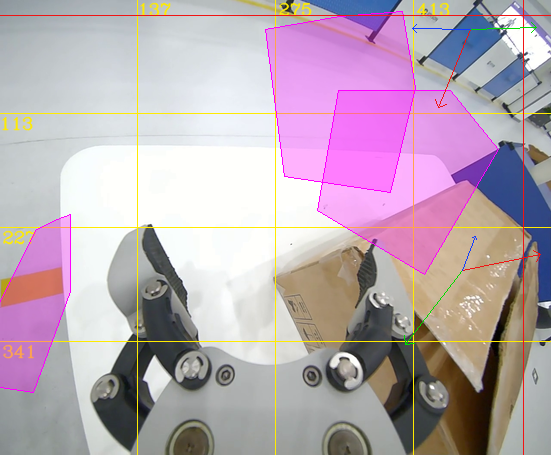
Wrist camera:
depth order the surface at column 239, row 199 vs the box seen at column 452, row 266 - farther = surface at column 239, row 199
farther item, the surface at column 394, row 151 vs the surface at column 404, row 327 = surface at column 394, row 151
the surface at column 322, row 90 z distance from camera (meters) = 1.826
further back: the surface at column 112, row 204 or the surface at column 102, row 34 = surface at column 102, row 34
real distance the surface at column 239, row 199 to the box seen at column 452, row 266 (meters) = 0.272
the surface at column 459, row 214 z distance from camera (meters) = 0.222
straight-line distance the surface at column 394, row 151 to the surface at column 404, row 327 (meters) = 2.346
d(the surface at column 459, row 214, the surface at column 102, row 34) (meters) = 1.969
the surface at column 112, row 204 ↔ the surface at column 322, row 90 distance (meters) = 2.120
